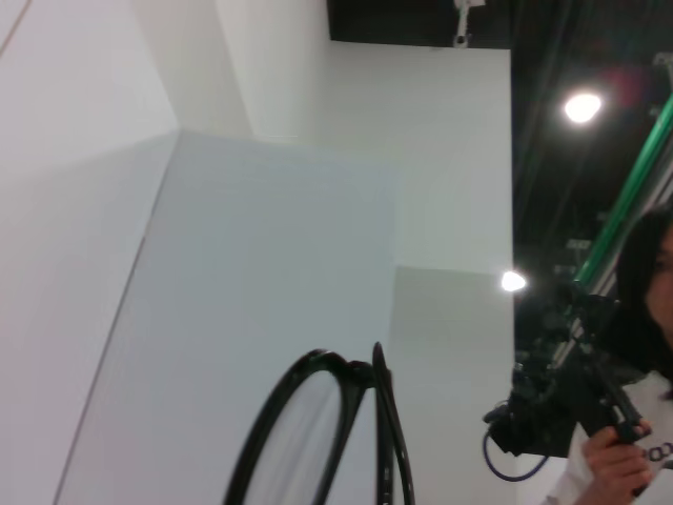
1. Camera-to-spot at x=218, y=198 range in mm?
about 1052 millimetres
2. Camera-to-spot at x=139, y=120 range in mm?
about 956 millimetres
3. Camera-to-spot at x=579, y=15 range in mm?
about 3459 millimetres
4. Camera-to-spot at x=437, y=83 range in mm?
about 2578 millimetres
